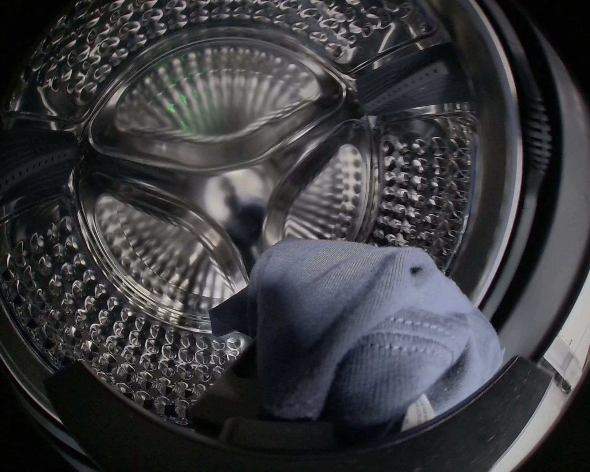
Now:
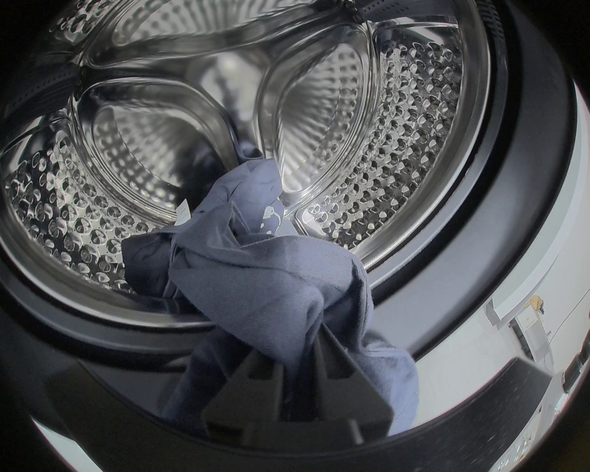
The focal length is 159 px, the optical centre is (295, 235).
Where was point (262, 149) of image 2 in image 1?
hidden
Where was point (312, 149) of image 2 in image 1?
hidden
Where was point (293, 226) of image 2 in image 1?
hidden
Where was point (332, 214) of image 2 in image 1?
hidden
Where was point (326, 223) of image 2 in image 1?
hidden
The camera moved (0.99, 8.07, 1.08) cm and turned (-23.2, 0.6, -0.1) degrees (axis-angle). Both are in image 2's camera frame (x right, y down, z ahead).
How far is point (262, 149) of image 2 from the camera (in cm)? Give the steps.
Same point in image 1: hidden, so can't triangulate
Depth by eye: about 22.2 cm
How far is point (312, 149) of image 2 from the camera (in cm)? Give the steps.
Same point in image 1: hidden, so can't triangulate
Depth by eye: about 26.7 cm
